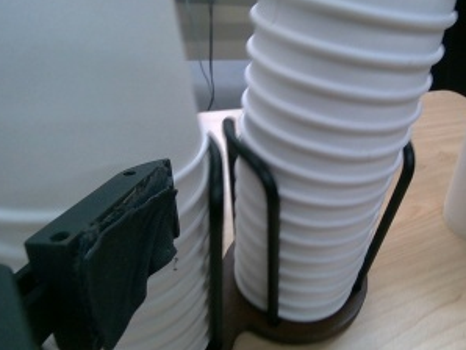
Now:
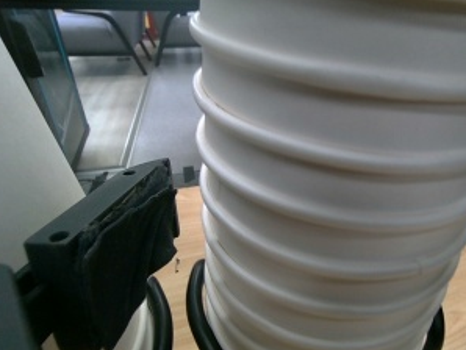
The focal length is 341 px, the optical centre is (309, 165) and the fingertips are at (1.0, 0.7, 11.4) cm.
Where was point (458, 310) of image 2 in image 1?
[418, 205]
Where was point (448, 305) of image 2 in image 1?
[409, 202]
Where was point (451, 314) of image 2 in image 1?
[411, 208]
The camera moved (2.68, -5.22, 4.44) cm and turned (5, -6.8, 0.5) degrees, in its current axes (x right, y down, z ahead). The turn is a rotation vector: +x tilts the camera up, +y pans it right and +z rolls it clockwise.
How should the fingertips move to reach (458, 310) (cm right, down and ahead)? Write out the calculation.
In image 1: (418, 205)
Lens distortion: small
Corrected for the turn = (418, 205) rotated by (-5, 6.8, -0.5) degrees = (467, 237)
Parallax in y = 237 - 310 = -73 px
Pixels from centre = 237 - 165 = 72 px
Depth = (focal length * move down - pixels from centre * move ahead) / parallax = (341 * (-5.22) - 72 * 4.44) / (-73) = (-1780.02 - 319.68) / (-73) = -2099.7 / (-73) = 28.8 cm
Right of the camera = (x - centre x) * depth / focal length = (458 - 309) * 28.8 / 341 = 12.6 cm
Down from the camera = (y - centre y) * depth / focal length = (310 - 165) * 28.8 / 341 = 12.2 cm
From the fingertips = (right, down, depth) - fingertips = (12.6, 12.2, 28.8) - (1.0, 0.7, 11.4) = (11.6, 11.5, 17.4) cm
Would the fingertips close on that exact spot? no
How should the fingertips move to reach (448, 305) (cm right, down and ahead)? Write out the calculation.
In image 1: (409, 202)
Lens distortion: small
Corrected for the turn = (409, 202) rotated by (-5, 6.8, -0.5) degrees = (457, 234)
Parallax in y = 234 - 305 = -71 px
Pixels from centre = 234 - 165 = 69 px
Depth = (focal length * move down - pixels from centre * move ahead) / parallax = (341 * (-5.22) - 69 * 4.44) / (-71) = (-1780.02 - 306.36) / (-71) = -2086.38 / (-71) = 29.4 cm
Right of the camera = (x - centre x) * depth / focal length = (448 - 309) * 29.4 / 341 = 12.0 cm
Down from the camera = (y - centre y) * depth / focal length = (305 - 165) * 29.4 / 341 = 12.1 cm
From the fingertips = (right, down, depth) - fingertips = (12.0, 12.1, 29.4) - (1.0, 0.7, 11.4) = (11.0, 11.4, 18.0) cm
Would the fingertips close on that exact spot? no
